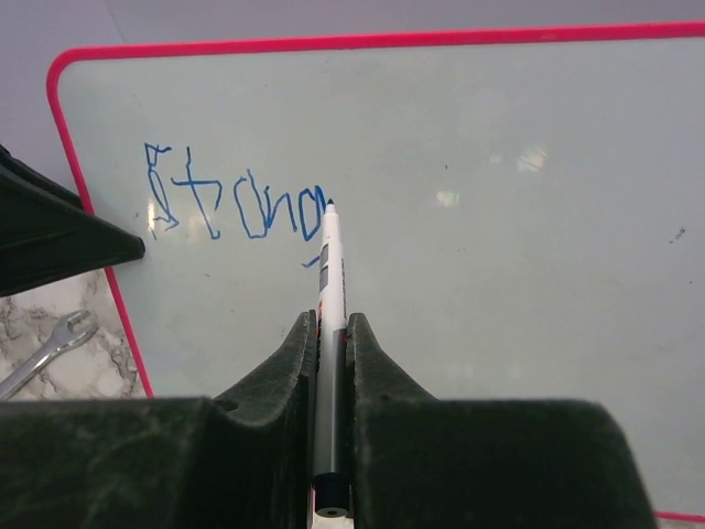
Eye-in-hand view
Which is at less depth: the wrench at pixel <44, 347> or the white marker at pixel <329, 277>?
The white marker.

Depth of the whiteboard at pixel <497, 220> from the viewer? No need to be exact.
Roughly 219mm.

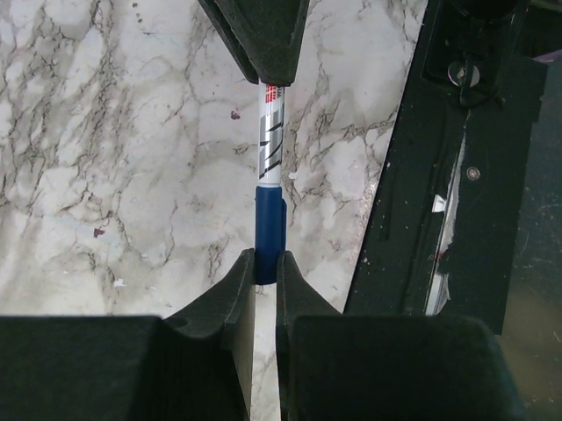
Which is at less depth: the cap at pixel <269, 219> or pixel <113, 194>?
The cap at pixel <269, 219>.

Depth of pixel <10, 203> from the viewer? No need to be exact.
Roughly 282mm.

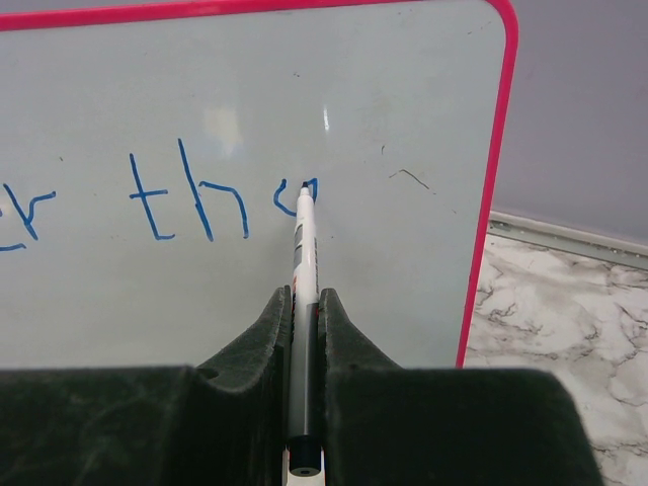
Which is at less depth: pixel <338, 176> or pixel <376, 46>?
Pixel <376, 46>.

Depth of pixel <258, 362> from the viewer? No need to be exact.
Roughly 84mm.

